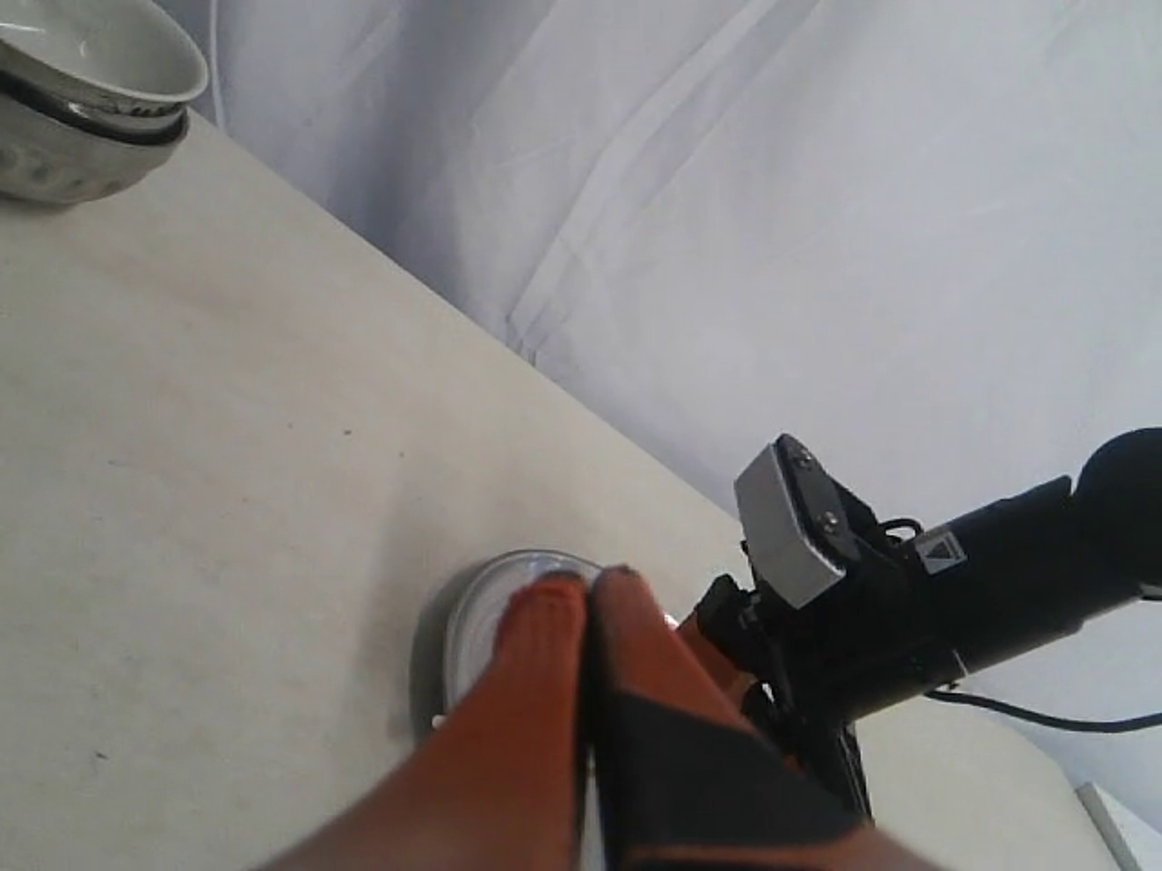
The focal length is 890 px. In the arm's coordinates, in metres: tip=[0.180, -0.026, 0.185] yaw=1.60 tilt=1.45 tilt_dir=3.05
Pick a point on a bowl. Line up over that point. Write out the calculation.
Bowl: at (91, 82)
Spot straight below the gripper: below the image
Offset right in the image ≈ -0.150 m
Offset up in the image ≈ 0.292 m
Image right, in the arm's axes = (cos(yaw), sin(yaw)) = (cos(1.60), sin(1.60)) = (-0.029, 1.000)
Image up, in the arm's axes = (-sin(yaw), cos(yaw)) = (-1.000, -0.029)
Move = offset right × image right + offset up × image up = -0.150 × (-0.029, 1.000) + 0.292 × (-1.000, -0.029) = (-0.288, -0.158) m
New position = tip + move = (0.180, -0.026) + (-0.288, -0.158) = (-0.108, -0.184) m
Distance to move = √((-0.288)² + (-0.158)²) = 0.328 m
Lined up to begin with (within 0.02 m)? 0.328 ≥ 0.02, so no
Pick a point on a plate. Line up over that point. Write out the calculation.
Plate: at (476, 619)
Spot straight below the gripper: below the image
Offset right in the image ≈ 0.123 m
Offset up in the image ≈ 0.234 m
Image right, in the arm's axes = (cos(yaw), sin(yaw)) = (cos(1.60), sin(1.60)) = (-0.029, 1.000)
Image up, in the arm's axes = (-sin(yaw), cos(yaw)) = (-1.000, -0.029)
Move = offset right × image right + offset up × image up = 0.123 × (-0.029, 1.000) + 0.234 × (-1.000, -0.029) = (-0.238, 0.116) m
New position = tip + move = (0.180, -0.026) + (-0.238, 0.116) = (-0.058, 0.090) m
Distance to move = √((-0.238)² + 0.116²) = 0.265 m
Lined up to begin with (within 0.02 m)? 0.265 ≥ 0.02, so no
